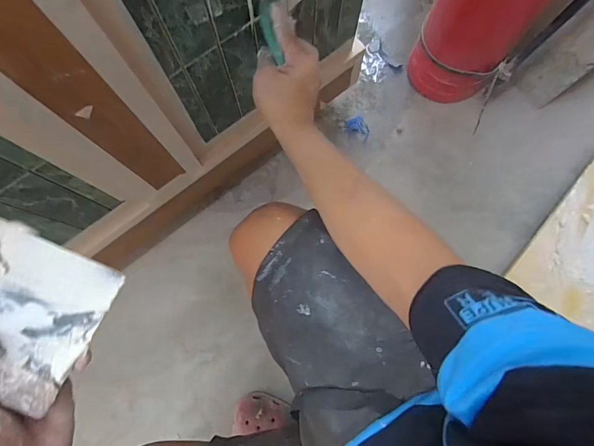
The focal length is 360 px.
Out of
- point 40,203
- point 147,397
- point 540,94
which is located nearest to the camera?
point 40,203

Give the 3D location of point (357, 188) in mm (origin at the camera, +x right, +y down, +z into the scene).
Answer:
(62, -35, 367)

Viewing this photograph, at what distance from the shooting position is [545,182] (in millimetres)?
699

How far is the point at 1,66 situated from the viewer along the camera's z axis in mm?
260

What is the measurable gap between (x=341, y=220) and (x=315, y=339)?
0.14 metres

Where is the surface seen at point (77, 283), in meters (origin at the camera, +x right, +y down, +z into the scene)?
(-0.138, 0.038, 0.226)

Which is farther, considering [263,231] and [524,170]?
[524,170]

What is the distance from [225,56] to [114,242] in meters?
0.36

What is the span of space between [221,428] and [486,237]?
61.1cm

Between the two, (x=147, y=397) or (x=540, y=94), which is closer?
(x=147, y=397)

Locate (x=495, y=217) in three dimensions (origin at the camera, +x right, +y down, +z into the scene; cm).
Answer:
(38.9, -1.0, 70.7)

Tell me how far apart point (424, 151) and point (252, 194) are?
37.1 centimetres

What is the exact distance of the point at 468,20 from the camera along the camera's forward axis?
593mm

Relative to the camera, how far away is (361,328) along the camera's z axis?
1.256ft

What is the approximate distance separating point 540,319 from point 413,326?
0.340 feet

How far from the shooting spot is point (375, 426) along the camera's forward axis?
14.34 inches

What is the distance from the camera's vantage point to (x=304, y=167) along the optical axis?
38.5cm

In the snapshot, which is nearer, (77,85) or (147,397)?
(77,85)

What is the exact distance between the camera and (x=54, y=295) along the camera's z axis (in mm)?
226

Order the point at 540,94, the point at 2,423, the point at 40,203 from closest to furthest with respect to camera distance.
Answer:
the point at 2,423 → the point at 40,203 → the point at 540,94

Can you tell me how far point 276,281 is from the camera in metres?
0.40

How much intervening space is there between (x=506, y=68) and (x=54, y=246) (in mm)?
732

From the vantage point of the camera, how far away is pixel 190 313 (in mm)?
705
